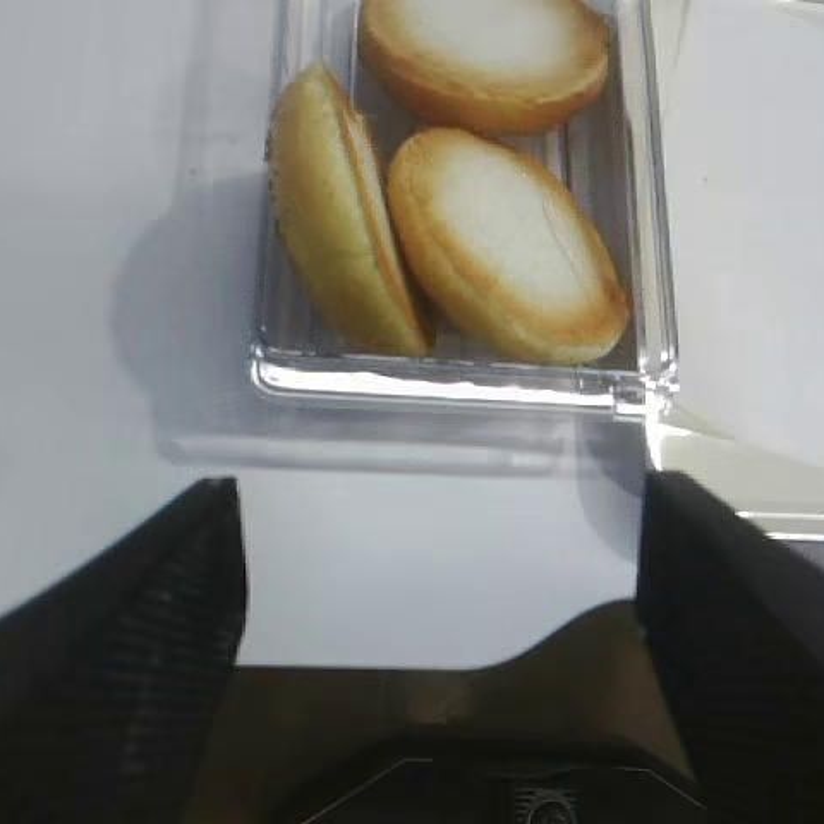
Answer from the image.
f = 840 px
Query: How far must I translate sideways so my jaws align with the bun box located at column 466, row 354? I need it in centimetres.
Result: About 1.0 centimetres to the right.
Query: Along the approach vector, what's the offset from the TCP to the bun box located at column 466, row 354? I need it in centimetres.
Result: Looks like 14.2 centimetres.
